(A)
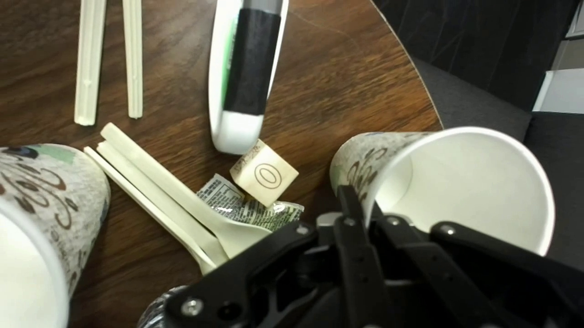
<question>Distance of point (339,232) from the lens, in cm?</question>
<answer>12.0</answer>
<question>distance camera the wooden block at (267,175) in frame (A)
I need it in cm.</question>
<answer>22.1</answer>
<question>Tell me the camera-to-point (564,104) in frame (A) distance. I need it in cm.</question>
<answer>160.2</answer>
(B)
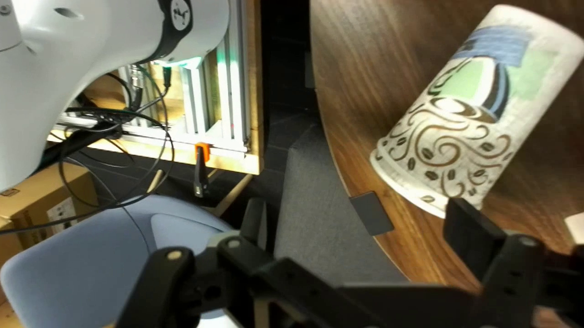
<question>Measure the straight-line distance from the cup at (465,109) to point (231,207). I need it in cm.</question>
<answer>135.8</answer>
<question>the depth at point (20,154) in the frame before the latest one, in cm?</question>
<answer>14.8</answer>
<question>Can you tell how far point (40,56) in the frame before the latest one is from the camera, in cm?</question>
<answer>19.4</answer>
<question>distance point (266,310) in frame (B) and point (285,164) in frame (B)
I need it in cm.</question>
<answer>122.2</answer>
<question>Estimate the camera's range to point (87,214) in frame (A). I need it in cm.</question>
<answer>15.6</answer>
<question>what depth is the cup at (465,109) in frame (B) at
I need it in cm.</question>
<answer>21.5</answer>
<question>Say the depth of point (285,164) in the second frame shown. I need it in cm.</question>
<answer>131.7</answer>
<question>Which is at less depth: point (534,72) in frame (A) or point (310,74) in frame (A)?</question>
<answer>point (310,74) in frame (A)</answer>
